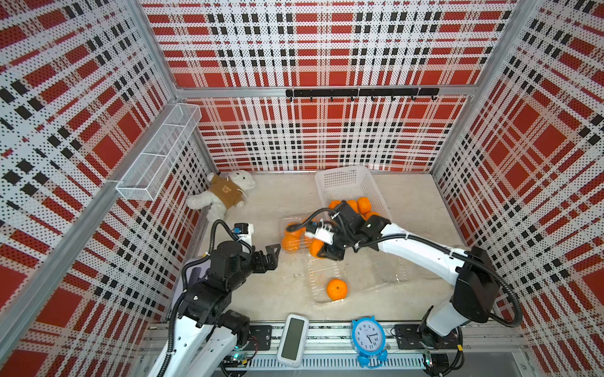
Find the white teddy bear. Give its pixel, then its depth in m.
(223, 192), 1.052 m
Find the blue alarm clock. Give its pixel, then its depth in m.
(368, 335), 0.727 m
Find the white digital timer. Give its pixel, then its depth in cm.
(294, 334), 71.9 cm
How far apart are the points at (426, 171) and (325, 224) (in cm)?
84.3
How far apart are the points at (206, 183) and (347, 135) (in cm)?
76.3
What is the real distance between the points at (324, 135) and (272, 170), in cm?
36.6
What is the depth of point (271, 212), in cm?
107.9
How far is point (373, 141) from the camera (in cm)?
115.1
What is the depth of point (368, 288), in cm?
80.4
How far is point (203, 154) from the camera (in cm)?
113.1
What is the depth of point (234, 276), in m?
0.558
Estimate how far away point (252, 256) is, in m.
0.629
